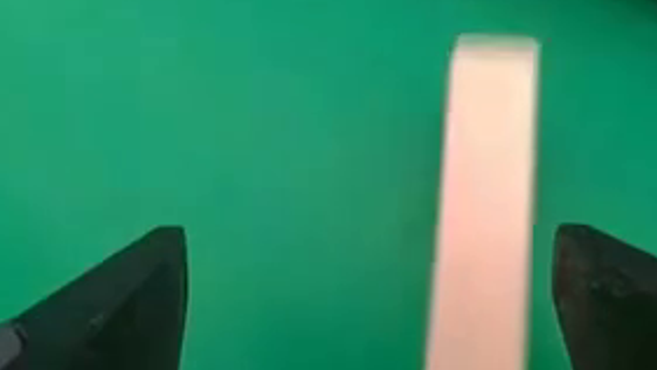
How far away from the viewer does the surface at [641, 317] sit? 8.5 cm.
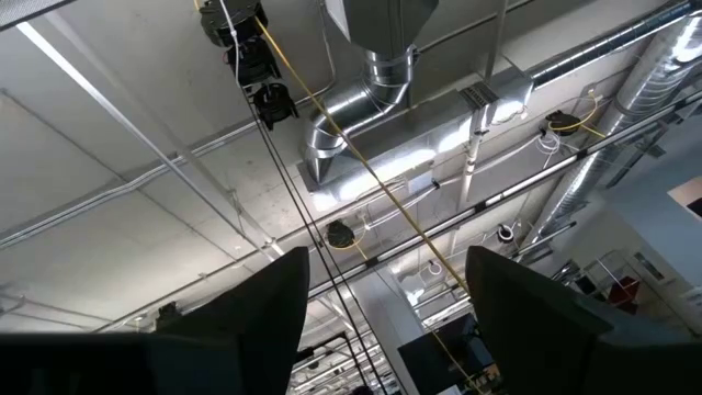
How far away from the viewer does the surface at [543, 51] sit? 268.9 cm.
